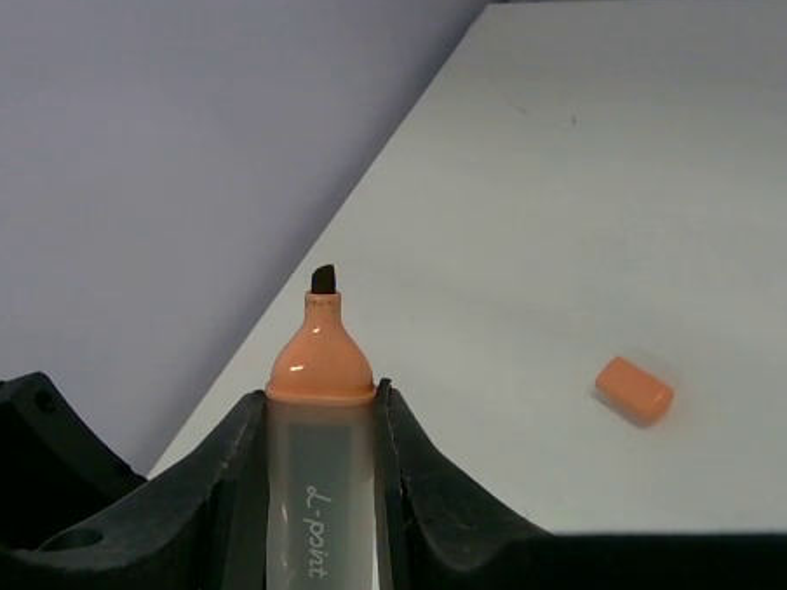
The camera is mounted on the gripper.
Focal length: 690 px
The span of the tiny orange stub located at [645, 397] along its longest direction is 4 cm.
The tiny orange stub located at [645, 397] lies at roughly 38 cm from the camera.
